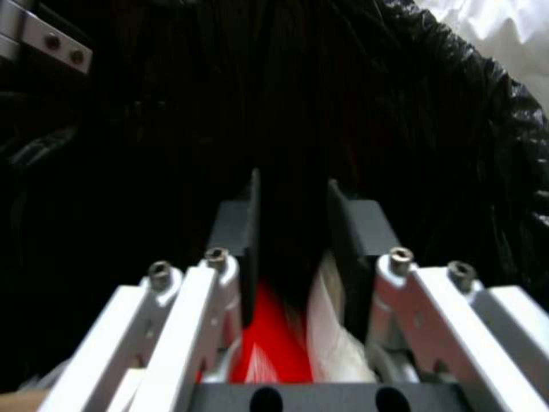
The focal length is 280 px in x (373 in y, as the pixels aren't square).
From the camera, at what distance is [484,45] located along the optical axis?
1.079ft

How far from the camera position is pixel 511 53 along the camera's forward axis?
32.0cm

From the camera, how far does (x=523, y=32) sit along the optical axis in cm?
31.2

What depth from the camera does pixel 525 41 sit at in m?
0.31

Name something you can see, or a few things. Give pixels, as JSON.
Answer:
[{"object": "black bag", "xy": [458, 114]}, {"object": "packet", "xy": [275, 343]}]

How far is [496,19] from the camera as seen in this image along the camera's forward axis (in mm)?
321

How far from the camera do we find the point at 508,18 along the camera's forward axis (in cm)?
31.6
